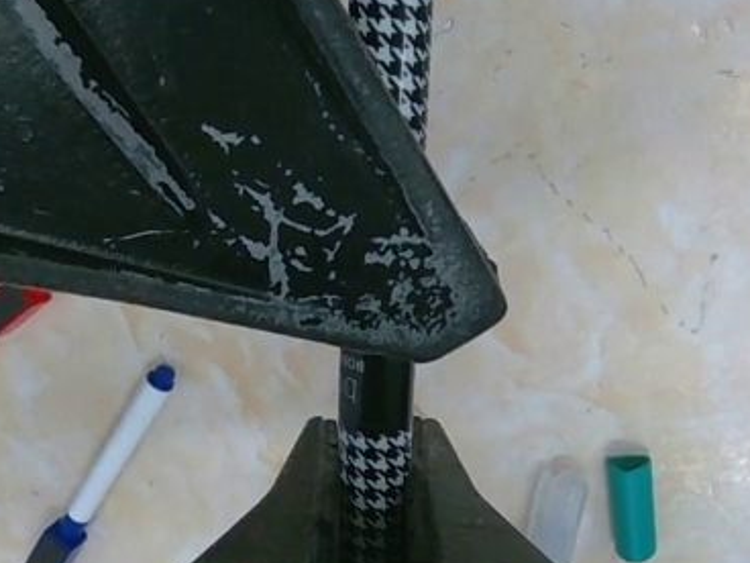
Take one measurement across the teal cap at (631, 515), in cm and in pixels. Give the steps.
Physical size ≈ 3.2 cm
Endpoints: (629, 455), (634, 561)
Size in the image = √((634 - 629)² + (561 - 455)²) = 106 px
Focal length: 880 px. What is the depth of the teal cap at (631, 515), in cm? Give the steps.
Depth = focal length × physical size / size in the image = 880 × 3.2 / 106 = 26.6 cm
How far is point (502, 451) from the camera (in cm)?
27.4
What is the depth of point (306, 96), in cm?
8.9
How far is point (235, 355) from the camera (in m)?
0.29
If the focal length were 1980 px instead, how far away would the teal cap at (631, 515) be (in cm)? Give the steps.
Depth = focal length × physical size / size in the image = 1980 × 3.2 / 106 = 59.8 cm
